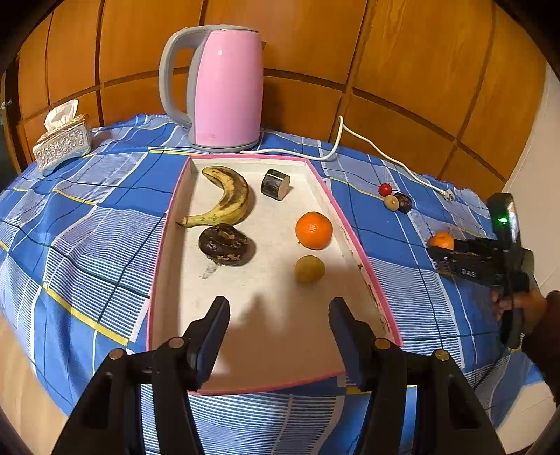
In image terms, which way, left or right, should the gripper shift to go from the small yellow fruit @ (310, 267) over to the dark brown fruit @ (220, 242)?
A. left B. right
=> A. left
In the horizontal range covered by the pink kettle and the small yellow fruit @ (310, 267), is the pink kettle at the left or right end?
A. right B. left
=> B. left
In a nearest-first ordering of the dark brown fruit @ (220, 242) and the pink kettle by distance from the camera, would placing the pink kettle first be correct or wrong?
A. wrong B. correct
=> A. wrong
